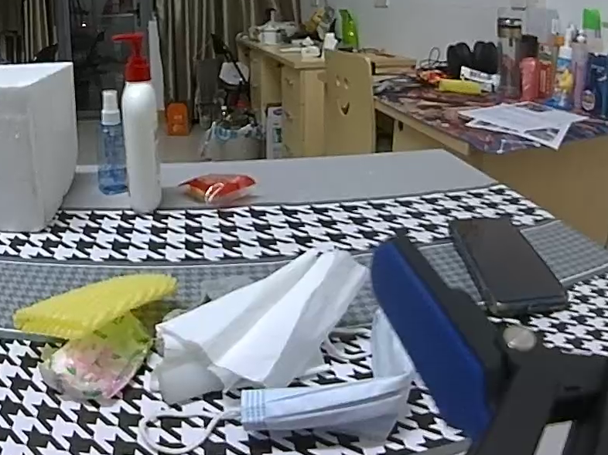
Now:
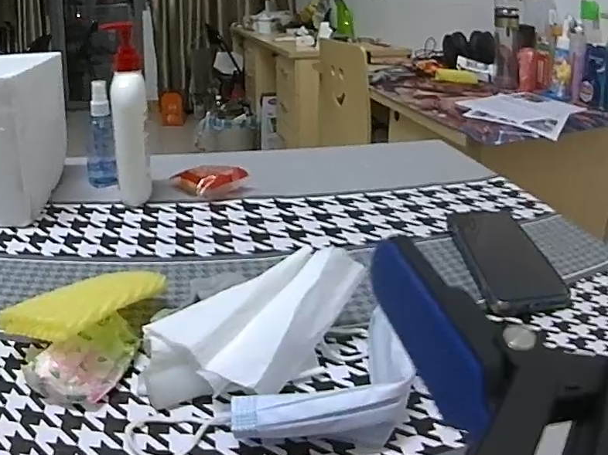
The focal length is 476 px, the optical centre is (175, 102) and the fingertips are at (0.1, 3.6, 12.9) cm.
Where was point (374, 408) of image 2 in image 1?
[376, 401]
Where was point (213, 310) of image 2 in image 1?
[223, 310]
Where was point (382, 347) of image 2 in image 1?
[384, 346]
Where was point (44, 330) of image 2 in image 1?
[60, 328]
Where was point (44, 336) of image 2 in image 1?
[60, 334]
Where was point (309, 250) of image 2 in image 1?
[313, 254]
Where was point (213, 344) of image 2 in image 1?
[223, 342]
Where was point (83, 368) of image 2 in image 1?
[98, 365]
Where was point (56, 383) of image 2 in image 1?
[72, 379]
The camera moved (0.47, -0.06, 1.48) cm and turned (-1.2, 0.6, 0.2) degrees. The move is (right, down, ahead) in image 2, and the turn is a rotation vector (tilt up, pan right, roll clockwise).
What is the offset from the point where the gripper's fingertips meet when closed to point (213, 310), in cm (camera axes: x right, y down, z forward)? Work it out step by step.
Same point in image 1: (223, 310)
Lens distortion: significant, but it mostly cancels in the depth
Corrected for the turn = (223, 310) rotated by (1.2, -0.6, -0.2) degrees = (218, 298)
Disparity in y = 298 - 310 = -12 px
Pixels from centre = 298 - 102 = 196 px
Depth = (focal length × move down - pixels from centre × move ahead) / disparity = (476 × (-0.06) - 196 × 1.48) / (-12) = (-28.56 - 290.08) / (-12) = -318.64 / (-12) = 26.6 cm
Right of the camera ≈ 2.3 cm
Down from the camera ≈ 12.6 cm
From the fingertips = (right, down, depth) - fingertips = (2.3, 12.6, 26.6) - (0.1, 3.6, 12.9) = (2.2, 9.0, 13.7) cm
Between the fingers? no
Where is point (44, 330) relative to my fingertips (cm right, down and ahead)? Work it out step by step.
Same point in image 1: (60, 328)
Lens distortion: too large to triangulate
Estimated depth ≈ 24.8 cm
Right of the camera ≈ -7.7 cm
Down from the camera ≈ 13.4 cm
From the fingertips = (right, down, depth) - fingertips = (-7.7, 13.4, 24.8) - (0.1, 3.6, 12.9) = (-7.8, 9.8, 11.9) cm
Between the fingers? no
